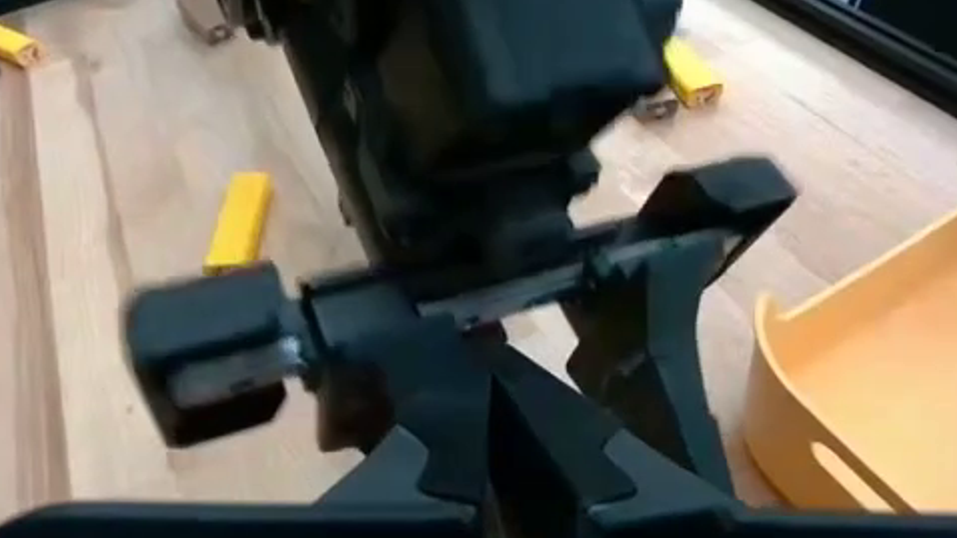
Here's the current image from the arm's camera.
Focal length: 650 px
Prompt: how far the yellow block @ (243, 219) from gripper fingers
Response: 12 inches from the fingertips.

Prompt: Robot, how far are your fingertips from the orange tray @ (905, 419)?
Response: About 10 inches.

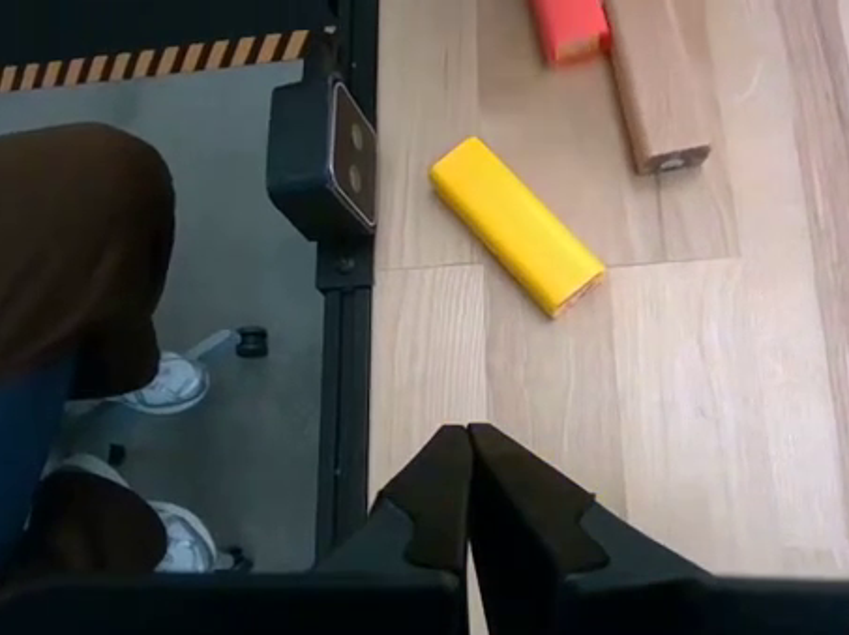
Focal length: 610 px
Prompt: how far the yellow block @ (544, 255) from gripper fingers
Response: 5 inches from the fingertips.

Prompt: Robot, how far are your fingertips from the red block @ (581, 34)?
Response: About 8 inches.

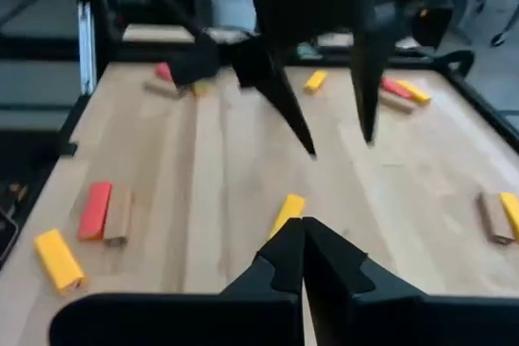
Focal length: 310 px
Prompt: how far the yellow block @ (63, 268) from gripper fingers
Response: 12 inches from the fingertips.

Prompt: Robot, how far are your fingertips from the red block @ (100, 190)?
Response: About 14 inches.

